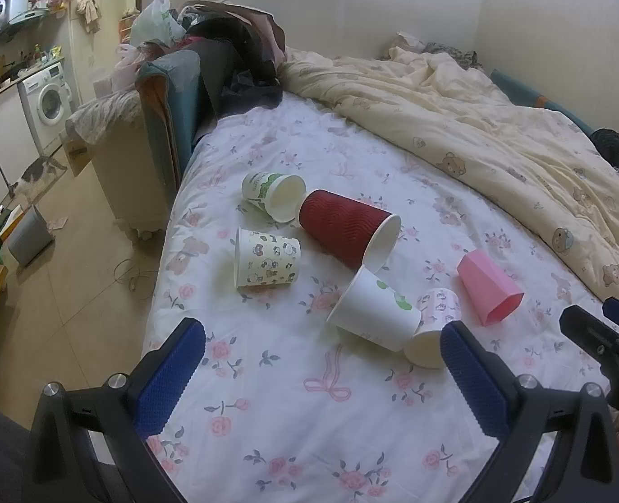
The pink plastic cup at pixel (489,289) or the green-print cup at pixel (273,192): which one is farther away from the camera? the green-print cup
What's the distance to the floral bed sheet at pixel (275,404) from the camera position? 23 cm
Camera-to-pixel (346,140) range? 60 cm
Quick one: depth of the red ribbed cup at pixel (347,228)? 32 cm
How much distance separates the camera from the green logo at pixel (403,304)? 26 cm
